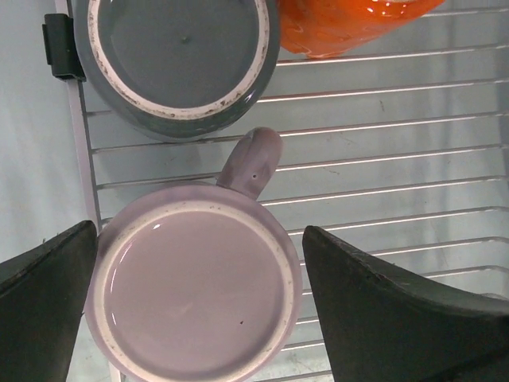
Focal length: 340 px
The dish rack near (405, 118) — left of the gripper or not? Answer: No
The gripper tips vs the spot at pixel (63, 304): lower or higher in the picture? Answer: Higher
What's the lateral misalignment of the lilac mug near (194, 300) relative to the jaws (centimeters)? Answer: 0.4cm to the left
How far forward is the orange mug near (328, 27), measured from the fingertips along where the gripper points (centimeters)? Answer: 8.9cm
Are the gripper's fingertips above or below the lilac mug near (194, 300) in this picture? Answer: Above
